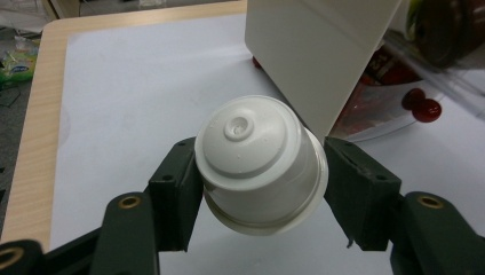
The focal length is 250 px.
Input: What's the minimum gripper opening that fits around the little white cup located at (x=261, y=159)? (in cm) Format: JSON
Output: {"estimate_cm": 4.4}
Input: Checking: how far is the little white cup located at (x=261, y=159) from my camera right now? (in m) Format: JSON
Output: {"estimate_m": 0.074}
